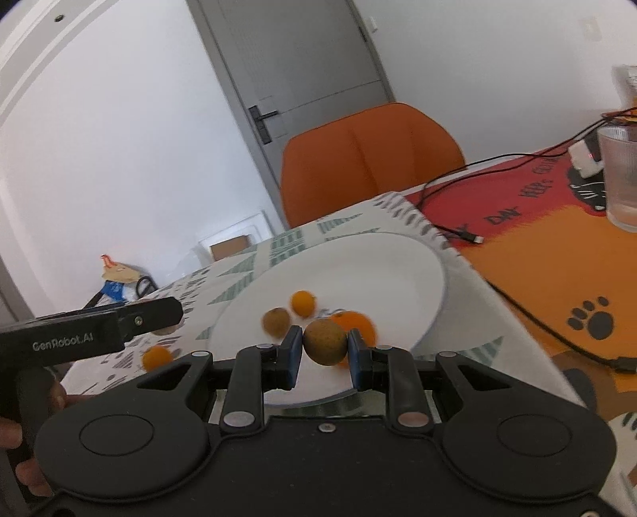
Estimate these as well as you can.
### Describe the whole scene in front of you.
I'm looking across a table with a patterned cloth, where a white plate holds several round orange and brown items near my gripper's jaws. To the right are a colourful mat with paw prints, some black cables and a clear glass. An orange chair, white walls and a grey door are in the background, and a hand is visible at the lower left.

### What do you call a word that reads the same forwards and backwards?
A palindrome

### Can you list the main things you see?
Plate, round fruits, table, chair, door, cables, glass

### How far would I have to move to get from the brown round fruit near 324,341 to the surface at 186,48 in a straight line?
187.0 centimeters

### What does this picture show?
My black gripper is at a round brown fruit over a white plate on a table, with an orange chair and a door behind it.

